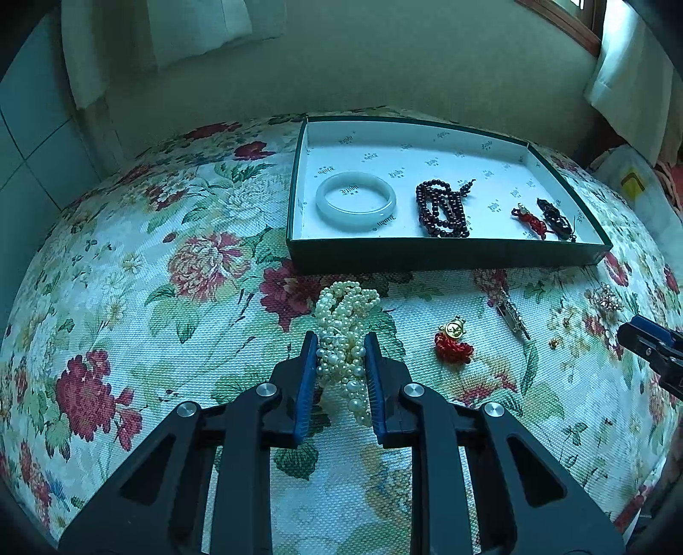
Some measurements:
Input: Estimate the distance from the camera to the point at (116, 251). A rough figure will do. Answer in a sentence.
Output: The point at (116, 251) sits about 19 centimeters away.
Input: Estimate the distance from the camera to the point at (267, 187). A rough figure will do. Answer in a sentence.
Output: The point at (267, 187) sits about 24 centimeters away.
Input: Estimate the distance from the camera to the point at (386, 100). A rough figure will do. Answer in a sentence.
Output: The point at (386, 100) sits about 45 centimeters away.
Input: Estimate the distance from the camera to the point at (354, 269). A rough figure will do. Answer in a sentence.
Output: The point at (354, 269) sits about 18 centimeters away.
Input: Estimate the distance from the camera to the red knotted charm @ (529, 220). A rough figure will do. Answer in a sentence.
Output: The red knotted charm @ (529, 220) sits about 21 centimeters away.
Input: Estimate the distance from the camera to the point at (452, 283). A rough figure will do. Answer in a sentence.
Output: The point at (452, 283) sits about 18 centimeters away.
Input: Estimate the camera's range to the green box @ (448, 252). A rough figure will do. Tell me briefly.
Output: Roughly 17 centimeters.
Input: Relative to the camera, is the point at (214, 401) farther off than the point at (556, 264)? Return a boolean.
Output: false
